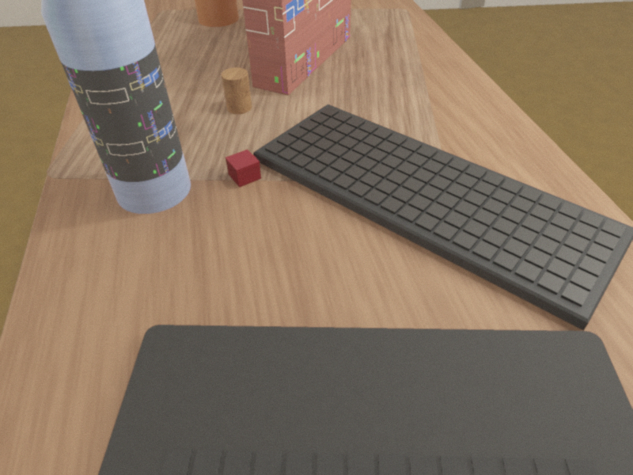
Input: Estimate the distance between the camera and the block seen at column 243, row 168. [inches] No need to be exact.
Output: 20
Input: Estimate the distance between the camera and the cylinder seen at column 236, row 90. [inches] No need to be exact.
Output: 23
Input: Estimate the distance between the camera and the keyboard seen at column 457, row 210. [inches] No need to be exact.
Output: 18
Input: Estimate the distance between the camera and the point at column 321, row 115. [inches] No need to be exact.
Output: 23
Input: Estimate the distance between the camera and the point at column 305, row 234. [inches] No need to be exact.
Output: 18
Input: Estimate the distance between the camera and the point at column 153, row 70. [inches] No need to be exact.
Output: 16
